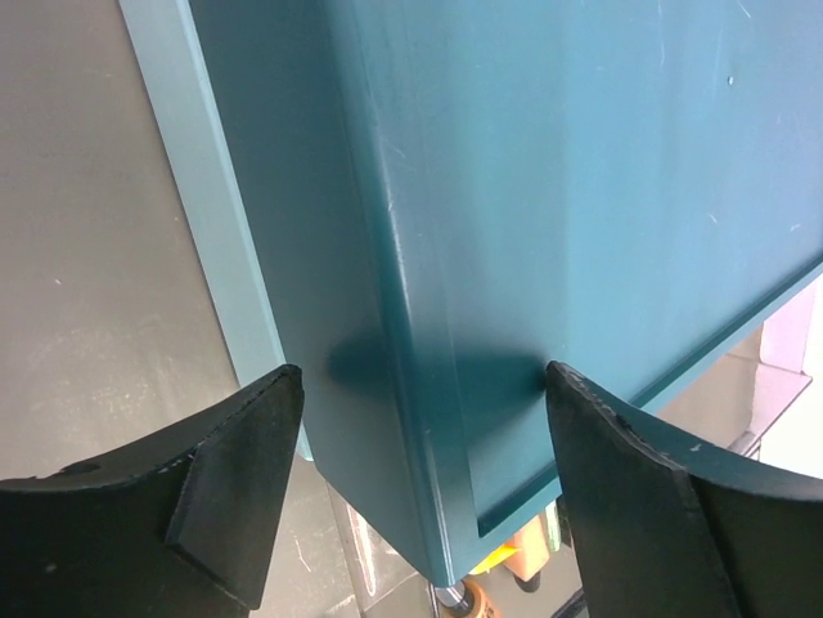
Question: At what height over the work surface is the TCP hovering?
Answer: roughly 13.4 cm

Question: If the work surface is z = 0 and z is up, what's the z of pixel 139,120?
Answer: roughly 0.0 cm

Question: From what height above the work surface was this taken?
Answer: roughly 24.5 cm

